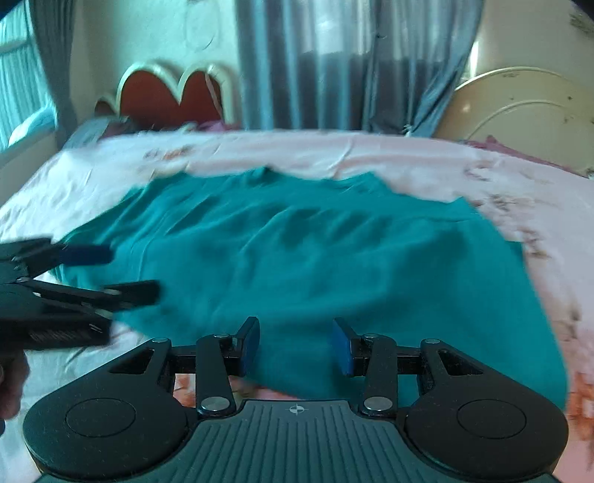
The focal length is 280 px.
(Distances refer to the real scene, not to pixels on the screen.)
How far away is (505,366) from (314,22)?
5.391 ft

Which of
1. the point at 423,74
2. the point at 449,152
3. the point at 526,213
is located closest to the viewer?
the point at 526,213

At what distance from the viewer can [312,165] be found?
407 millimetres

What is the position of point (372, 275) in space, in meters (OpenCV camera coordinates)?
(0.060, 0.016, 0.217)

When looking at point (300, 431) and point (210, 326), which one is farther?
point (210, 326)

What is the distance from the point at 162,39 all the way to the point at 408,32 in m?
1.603

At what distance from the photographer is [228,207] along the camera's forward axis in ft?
1.020

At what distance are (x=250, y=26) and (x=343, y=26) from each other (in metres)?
0.524

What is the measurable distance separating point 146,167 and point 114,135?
5.034ft

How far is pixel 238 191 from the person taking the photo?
1.153 ft

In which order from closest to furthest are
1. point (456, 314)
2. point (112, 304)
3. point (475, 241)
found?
point (112, 304)
point (456, 314)
point (475, 241)

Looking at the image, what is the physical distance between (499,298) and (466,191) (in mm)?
215

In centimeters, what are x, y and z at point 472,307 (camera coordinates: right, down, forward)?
(13.9, 4.1, 18.8)

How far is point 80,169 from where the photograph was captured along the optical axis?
1.579 feet

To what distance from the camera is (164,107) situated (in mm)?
1592

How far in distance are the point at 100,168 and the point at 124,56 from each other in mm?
1917

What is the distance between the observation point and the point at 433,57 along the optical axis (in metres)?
1.060

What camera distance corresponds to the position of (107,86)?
5.182 feet

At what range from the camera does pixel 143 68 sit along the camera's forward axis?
4.656 ft

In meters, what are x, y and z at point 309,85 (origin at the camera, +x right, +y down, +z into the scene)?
(0.060, -0.962, 1.344)

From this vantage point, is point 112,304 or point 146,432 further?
point 112,304

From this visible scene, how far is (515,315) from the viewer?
17.4 centimetres

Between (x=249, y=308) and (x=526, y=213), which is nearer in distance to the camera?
(x=249, y=308)
